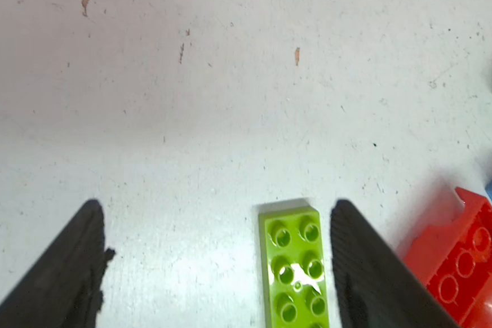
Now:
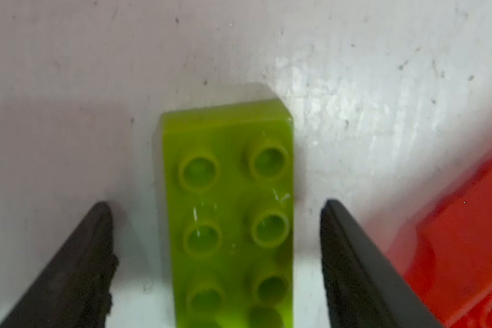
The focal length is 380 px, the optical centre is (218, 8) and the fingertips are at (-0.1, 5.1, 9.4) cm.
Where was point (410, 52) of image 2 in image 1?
[366, 180]
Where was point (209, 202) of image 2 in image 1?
[288, 254]
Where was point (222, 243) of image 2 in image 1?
[295, 278]
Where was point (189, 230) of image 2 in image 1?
[280, 270]
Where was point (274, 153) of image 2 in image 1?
[314, 228]
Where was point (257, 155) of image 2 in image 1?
[306, 229]
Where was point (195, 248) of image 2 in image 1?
[283, 281]
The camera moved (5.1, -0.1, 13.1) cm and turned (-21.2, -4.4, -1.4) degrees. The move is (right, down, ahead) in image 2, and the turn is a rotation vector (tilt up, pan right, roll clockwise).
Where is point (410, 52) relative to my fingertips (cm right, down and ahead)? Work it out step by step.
Match in image 1: (366, 180)
Lens distortion: small, but non-square pixels can throw off triangulation
Depth: about 10.2 cm
Right of the camera = (x - centre x) * depth / focal length = (410 - 218) * 10.2 / 380 = 5.2 cm
Down from the camera = (y - centre y) * depth / focal length = (52 - 8) * 10.2 / 380 = 1.2 cm
Offset = (right, down, depth) - fingertips = (5.2, 1.2, 10.2) - (-0.1, 5.1, 9.4) = (5.3, -3.9, 0.8) cm
Between the fingers? no
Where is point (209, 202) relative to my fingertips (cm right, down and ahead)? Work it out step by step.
Match in image 1: (288, 254)
Lens distortion: small, but non-square pixels can throw off triangulation
Depth: about 9.0 cm
Right of the camera: about -0.2 cm
Down from the camera: about 4.3 cm
Offset = (right, down, depth) - fingertips = (-0.2, 4.3, 9.0) - (-0.1, 5.1, 9.4) = (-0.1, -0.8, -0.4) cm
Between the fingers? yes
